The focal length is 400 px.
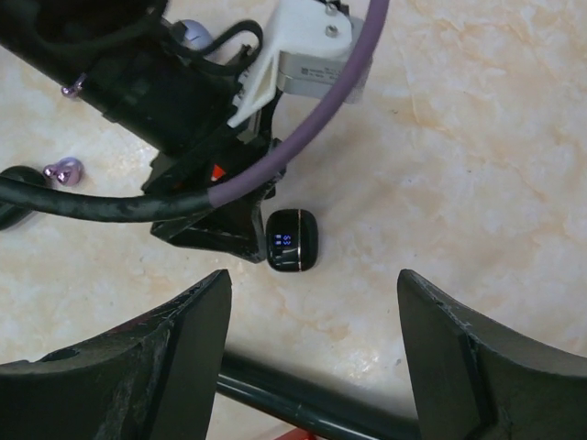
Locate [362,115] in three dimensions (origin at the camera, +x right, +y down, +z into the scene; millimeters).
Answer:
(64, -96, 359)

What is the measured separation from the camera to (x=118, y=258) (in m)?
0.361

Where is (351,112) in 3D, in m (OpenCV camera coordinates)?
(0.054, -0.098, 0.360)

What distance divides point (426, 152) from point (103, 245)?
0.301 metres

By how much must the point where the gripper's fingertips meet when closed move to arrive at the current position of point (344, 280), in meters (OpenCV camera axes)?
(0.037, 0.031, 0.198)

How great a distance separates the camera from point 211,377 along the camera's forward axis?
0.401ft

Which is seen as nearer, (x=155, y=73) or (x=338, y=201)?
(x=155, y=73)

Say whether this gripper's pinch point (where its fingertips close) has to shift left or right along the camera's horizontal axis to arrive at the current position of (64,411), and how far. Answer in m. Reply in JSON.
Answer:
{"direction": "left", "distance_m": 0.039}

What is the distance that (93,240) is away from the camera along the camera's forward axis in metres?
0.364

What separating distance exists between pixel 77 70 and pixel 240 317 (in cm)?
22.9

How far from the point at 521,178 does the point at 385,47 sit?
17.4 centimetres

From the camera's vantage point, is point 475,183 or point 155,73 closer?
point 155,73

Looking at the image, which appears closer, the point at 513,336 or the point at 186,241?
the point at 513,336

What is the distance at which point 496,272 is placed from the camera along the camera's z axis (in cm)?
33.8

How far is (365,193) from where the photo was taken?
1.156ft

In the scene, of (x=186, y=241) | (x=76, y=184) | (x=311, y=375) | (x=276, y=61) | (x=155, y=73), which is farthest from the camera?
(x=76, y=184)

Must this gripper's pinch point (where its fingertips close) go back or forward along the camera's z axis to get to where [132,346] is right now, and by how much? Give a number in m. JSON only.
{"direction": "back", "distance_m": 0.070}

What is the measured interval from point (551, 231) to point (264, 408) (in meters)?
0.291

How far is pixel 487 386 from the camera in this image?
2.65 inches

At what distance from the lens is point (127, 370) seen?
7.1 cm

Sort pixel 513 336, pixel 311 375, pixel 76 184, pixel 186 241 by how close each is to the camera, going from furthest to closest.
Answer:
pixel 76 184 → pixel 311 375 → pixel 186 241 → pixel 513 336

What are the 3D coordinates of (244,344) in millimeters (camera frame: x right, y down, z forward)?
(-42, 108, 347)

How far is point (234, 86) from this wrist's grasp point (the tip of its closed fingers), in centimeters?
11.4

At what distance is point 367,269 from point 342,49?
0.707 feet

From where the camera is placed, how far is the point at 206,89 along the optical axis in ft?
0.683

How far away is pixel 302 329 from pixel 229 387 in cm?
7.5

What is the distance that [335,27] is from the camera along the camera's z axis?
174mm
